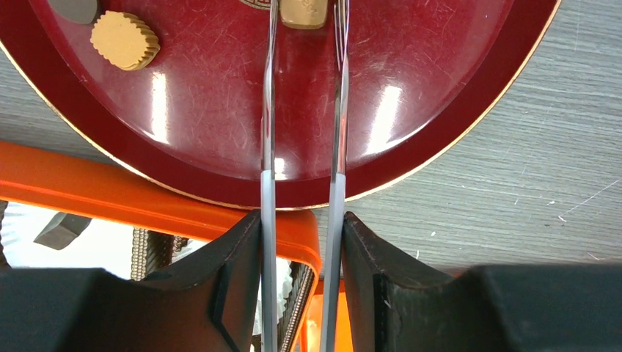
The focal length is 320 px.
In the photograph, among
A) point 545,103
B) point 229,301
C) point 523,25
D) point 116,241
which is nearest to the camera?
point 229,301

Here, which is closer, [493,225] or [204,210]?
[204,210]

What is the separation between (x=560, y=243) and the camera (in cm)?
24.2

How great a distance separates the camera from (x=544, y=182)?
223 mm

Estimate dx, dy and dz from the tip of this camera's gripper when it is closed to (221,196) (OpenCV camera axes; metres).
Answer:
(-0.050, -0.008, 0.050)

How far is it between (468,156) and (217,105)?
170mm

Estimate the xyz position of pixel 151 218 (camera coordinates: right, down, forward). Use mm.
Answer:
(-84, 21, 171)

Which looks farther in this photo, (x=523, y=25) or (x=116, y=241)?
(x=116, y=241)

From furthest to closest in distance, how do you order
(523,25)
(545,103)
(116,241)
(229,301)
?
(116,241)
(545,103)
(523,25)
(229,301)

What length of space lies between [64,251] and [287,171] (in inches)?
6.89

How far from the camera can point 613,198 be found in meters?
0.23

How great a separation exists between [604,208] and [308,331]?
24.0cm

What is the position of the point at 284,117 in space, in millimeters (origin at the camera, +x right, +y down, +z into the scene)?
(-15, -40, 202)

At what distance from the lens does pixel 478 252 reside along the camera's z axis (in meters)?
0.24

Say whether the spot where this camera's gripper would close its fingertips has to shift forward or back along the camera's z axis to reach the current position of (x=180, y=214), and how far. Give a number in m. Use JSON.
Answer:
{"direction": "forward", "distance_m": 0.031}

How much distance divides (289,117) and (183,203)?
84 mm

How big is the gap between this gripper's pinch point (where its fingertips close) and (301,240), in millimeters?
43

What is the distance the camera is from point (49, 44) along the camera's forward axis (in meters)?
0.18

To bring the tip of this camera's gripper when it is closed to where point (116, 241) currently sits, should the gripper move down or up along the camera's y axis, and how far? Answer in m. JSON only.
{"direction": "down", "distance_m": 0.026}

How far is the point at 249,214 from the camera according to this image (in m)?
0.14

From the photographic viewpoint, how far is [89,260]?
233 millimetres

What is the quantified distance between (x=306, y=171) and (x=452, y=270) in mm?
144

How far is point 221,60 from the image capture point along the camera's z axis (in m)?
0.19

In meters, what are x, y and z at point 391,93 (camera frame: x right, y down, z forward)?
(0.052, -0.054, 0.197)

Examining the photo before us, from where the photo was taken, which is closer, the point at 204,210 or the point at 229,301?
the point at 229,301

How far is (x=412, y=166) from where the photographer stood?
0.19 m

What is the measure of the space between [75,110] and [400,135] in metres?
0.20
